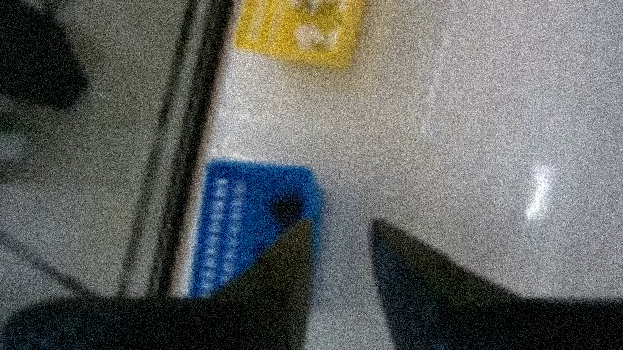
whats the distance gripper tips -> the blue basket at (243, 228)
About 0.249 meters
